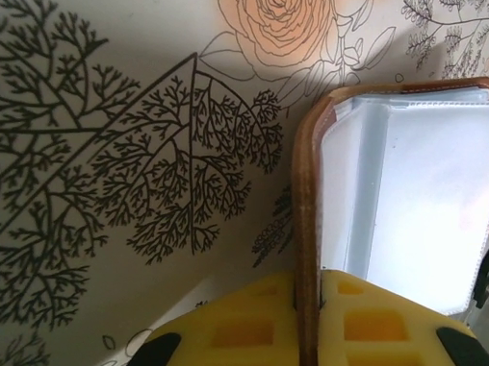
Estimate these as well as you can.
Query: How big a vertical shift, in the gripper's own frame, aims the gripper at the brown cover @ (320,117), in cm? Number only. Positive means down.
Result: -3.7
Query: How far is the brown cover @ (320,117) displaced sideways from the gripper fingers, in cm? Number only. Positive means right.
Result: 0.3
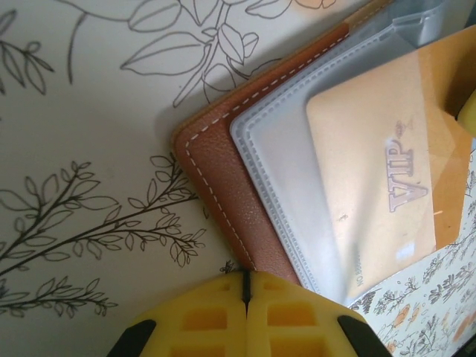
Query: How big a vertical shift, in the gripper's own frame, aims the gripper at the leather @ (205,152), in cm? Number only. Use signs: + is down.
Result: -4.8
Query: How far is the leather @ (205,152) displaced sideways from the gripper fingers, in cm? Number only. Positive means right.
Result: -1.0
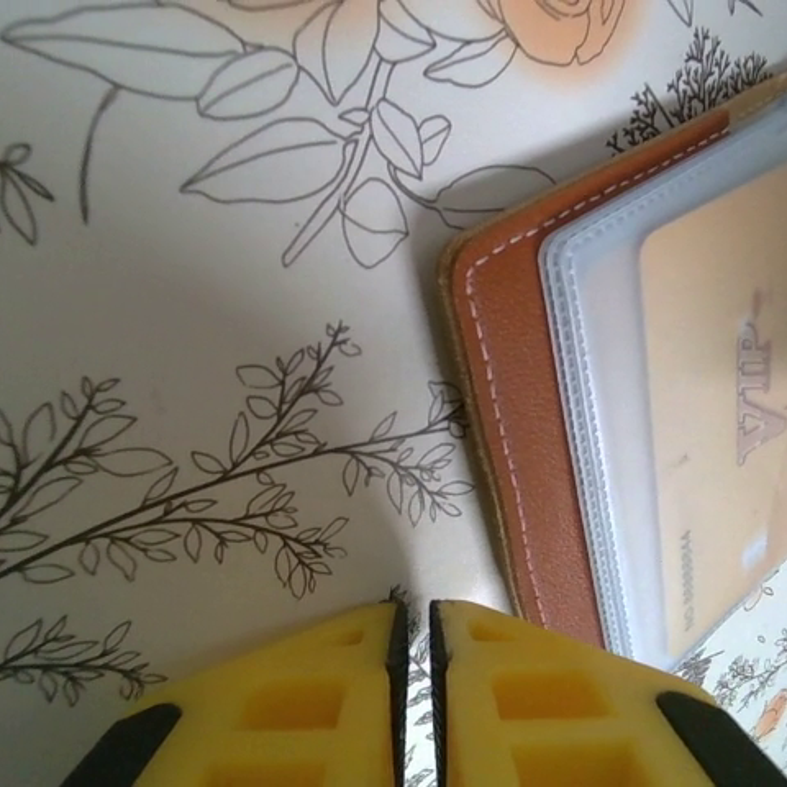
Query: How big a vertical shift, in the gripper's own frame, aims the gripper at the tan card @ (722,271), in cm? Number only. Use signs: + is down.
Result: -4.6
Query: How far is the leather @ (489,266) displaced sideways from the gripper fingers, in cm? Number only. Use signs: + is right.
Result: 0.8
